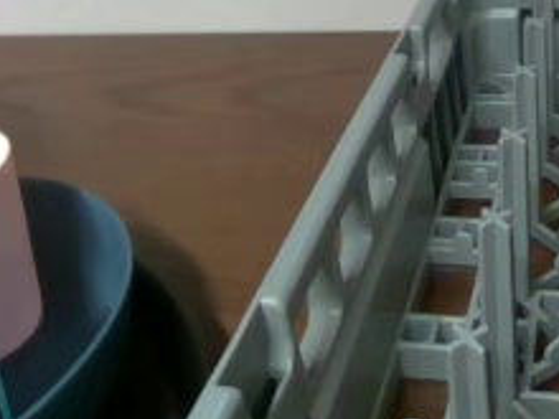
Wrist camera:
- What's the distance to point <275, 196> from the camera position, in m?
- The distance from the camera to point <275, 196> is 0.454 m.
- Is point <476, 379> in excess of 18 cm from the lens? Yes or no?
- Yes
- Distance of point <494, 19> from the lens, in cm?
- Measured from the camera, point <494, 19> is 44.1 cm away.
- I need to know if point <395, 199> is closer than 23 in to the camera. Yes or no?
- Yes
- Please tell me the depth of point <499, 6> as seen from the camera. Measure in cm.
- The range from the camera to point <499, 6> is 44.5 cm.
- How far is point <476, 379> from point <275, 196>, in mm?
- distance from point <476, 379> to point <275, 196> is roughly 238 mm
